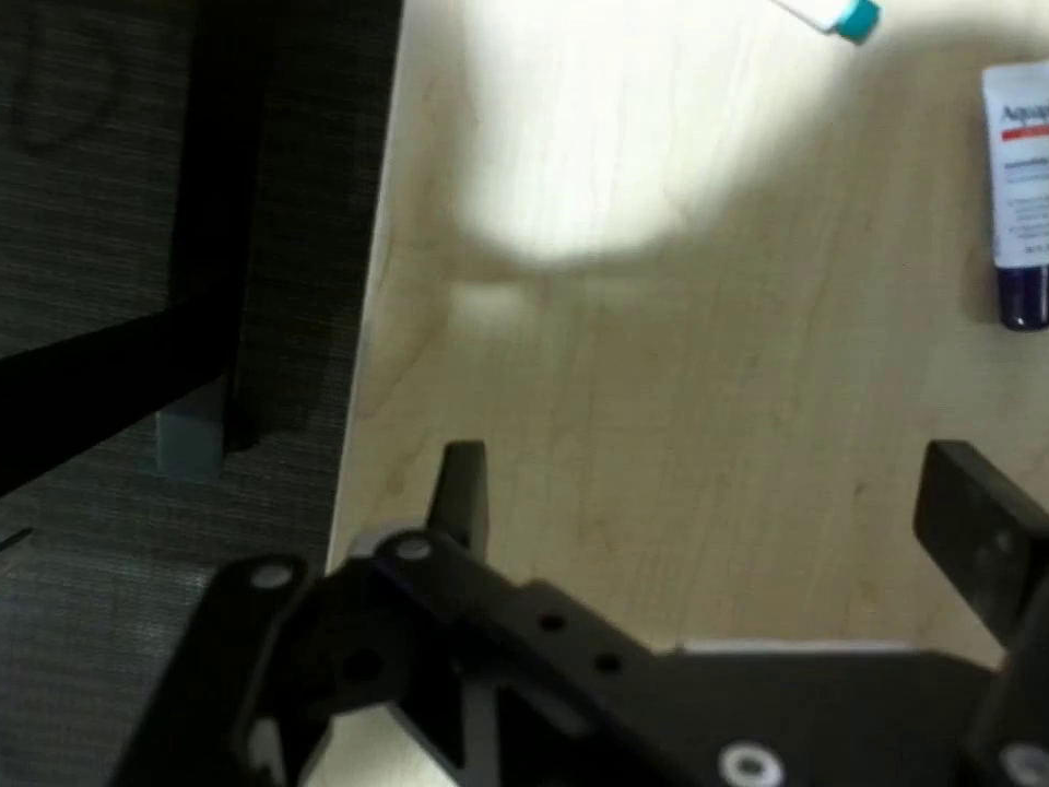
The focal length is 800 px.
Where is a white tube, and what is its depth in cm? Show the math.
Pixel: (1026, 89)
Edges: (1026, 63), (1026, 329)
Size in pixels = 329 - 63 = 266 px
True size: about 8.4 cm
Depth = focal length * true size / size in pixels = 800 * 8.4 / 266 = 25.3 cm
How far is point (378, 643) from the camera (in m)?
0.113
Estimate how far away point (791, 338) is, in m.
0.278
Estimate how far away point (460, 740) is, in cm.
10.1
